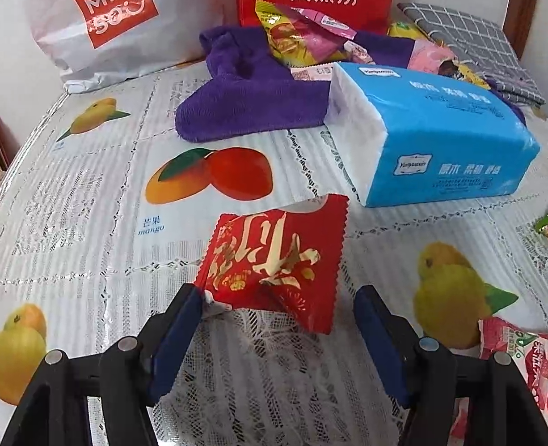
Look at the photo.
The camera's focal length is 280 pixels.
Prompt: How far is the red snack packet located at <277, 265> from where the picture was taken? Tell me briefly.
Response: Depth: 3.7 in.

Prompt: How far is the spot at <135, 184> from where the picture was taken? Tell me briefly.
Response: Depth: 6.5 in.

Prompt: How far is the spot at <106, 210> from where the picture was taken? Tell me briefly.
Response: Depth: 6.0 in.

